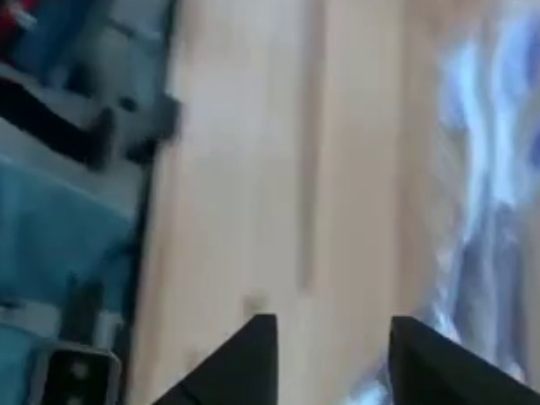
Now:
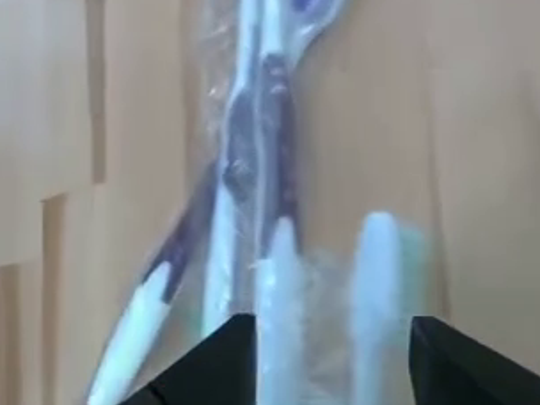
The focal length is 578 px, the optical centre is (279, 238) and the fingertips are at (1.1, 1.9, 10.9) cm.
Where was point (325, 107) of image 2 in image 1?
out of view
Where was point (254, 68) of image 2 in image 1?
[487, 215]
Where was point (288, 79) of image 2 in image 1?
[519, 228]
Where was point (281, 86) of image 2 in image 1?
[513, 235]
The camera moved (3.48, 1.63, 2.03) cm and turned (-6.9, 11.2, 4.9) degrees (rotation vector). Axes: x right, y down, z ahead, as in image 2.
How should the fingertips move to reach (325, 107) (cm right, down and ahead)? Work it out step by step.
Same point in image 1: out of view, so can't triangulate
Depth by eye ≈ 17.1 cm
Right of the camera = (x − centre x) × depth / focal length = (325 − 279) × 17.1 / 578 = 1.4 cm
Down from the camera = (y − centre y) × depth / focal length = (107 − 238) × 17.1 / 578 = -3.9 cm
Offset = (right, down, depth) − fingertips = (1.4, -3.9, 17.1) − (1.1, 1.9, 10.9) = (0.3, -5.8, 6.2) cm
Between the fingers? no
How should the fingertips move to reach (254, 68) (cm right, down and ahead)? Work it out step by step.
Same point in image 1: (487, 215)
Lens distortion: small
Without the rotation = (487, 215) rotated by (6.9, -11.2, -4.9) degrees = (363, 135)
Shift in x = 363 − 254 = 109 px
Pixels from centre = 363 − 279 = 84 px
Depth = (focal length × move right − pixels from centre × move ahead) / shift = (578 × 3.48 − 84 × 2.03) / 109 = (2011.44 − 170.52) / 109 = 1840.92 / 109 = 16.9 cm
Right of the camera = (x − centre x) × depth / focal length = (254 − 279) × 16.9 / 578 = -0.7 cm
Down from the camera = (y − centre y) × depth / focal length = (68 − 238) × 16.9 / 578 = -5.0 cm
Offset = (right, down, depth) − fingertips = (-0.7, -5.0, 16.9) − (1.1, 1.9, 10.9) = (-1.8, -6.9, 6.0) cm
Between the fingers? no
